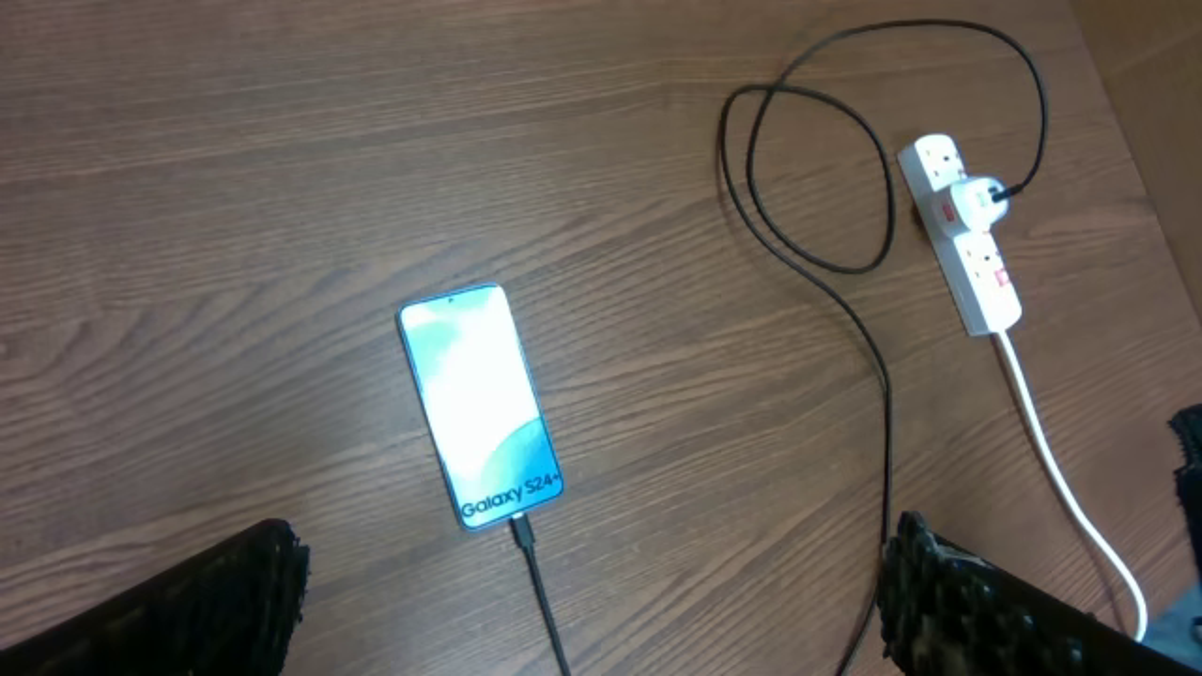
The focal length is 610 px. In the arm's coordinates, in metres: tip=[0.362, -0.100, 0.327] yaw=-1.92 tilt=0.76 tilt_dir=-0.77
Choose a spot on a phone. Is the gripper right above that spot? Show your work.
Phone: at (470, 367)
Spot straight below the gripper: (413, 492)
Offset right in the picture ~ 0.031 m
Offset up in the picture ~ 0.085 m
Picture right, in the arm's axes = (cos(yaw), sin(yaw)) = (cos(-1.92), sin(-1.92)) = (-0.342, -0.940)
Picture up, in the arm's axes = (-sin(yaw), cos(yaw)) = (0.940, -0.342)
Move = offset right * picture right + offset up * picture up = 0.031 * (-0.342, -0.940) + 0.085 * (0.940, -0.342) = (0.069, -0.058) m
Goal = tip + move = (0.362, -0.100) + (0.069, -0.058) = (0.431, -0.158) m
Length of the move = sqrt(0.069**2 + (-0.058)**2) = 0.090 m
Lined up (within 0.02 m)? 0.090 >= 0.02, so no
